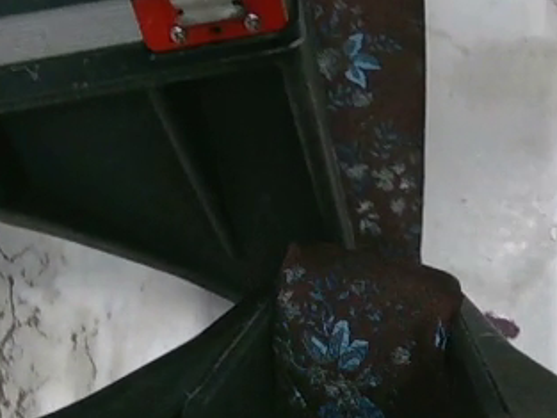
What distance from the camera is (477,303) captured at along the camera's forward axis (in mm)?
173

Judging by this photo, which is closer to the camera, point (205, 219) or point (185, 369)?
point (185, 369)

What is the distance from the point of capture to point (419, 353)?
125mm

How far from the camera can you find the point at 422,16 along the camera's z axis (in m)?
0.179

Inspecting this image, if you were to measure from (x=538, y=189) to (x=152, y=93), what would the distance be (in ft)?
0.360

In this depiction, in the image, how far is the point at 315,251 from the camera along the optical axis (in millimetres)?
138

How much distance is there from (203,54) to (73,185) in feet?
0.161

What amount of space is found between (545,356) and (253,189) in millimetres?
90

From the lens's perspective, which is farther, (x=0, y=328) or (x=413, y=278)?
(x=0, y=328)

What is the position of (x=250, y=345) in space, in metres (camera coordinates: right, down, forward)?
(-0.004, 0.022, 0.112)

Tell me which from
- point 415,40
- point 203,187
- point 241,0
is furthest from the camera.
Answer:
point 415,40

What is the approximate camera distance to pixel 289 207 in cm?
13.8

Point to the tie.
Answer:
[367, 0]

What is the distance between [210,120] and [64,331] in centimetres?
7.8

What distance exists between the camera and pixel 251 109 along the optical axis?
12.5cm

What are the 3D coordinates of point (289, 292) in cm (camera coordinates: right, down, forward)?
(0.2, 1.6, 13.2)

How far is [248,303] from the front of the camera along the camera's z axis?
0.131 metres

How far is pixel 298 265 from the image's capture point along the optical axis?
13.5cm
